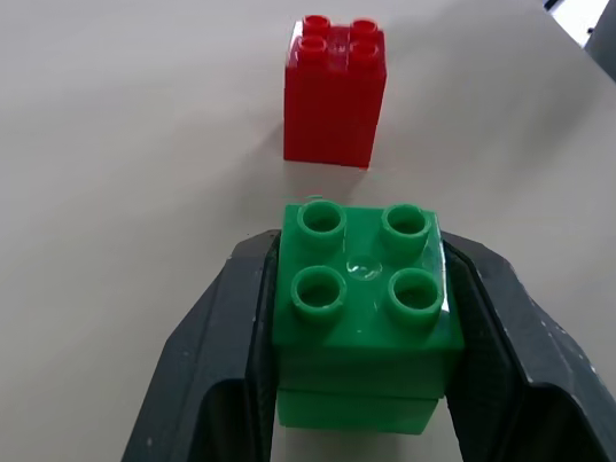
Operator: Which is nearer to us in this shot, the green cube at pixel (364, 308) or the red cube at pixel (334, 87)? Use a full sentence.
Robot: Between the green cube at pixel (364, 308) and the red cube at pixel (334, 87), the one that comes first in depth is the green cube.
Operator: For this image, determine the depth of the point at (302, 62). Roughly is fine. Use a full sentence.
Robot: The distance between the lens and the point at (302, 62) is 14cm.
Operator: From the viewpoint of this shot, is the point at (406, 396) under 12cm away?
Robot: yes
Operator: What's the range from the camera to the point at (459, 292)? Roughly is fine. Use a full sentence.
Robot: In camera coordinates, the point at (459, 292) has a depth of 8cm.
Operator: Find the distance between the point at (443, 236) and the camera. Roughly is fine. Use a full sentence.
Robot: Looking through the camera, the point at (443, 236) is about 9cm away.
